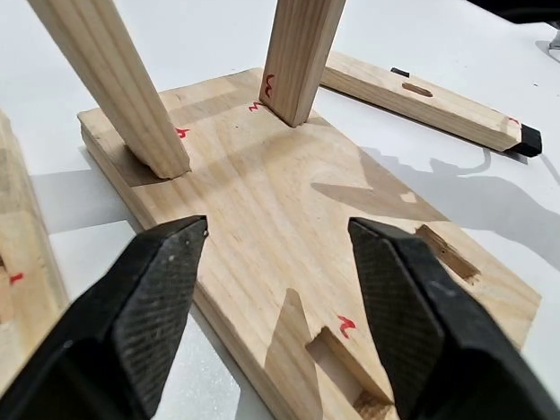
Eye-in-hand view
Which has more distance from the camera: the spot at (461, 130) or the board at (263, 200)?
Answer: The spot at (461, 130).
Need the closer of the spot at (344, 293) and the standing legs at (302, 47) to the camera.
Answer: The spot at (344, 293).
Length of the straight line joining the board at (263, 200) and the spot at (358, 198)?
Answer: 58 mm.
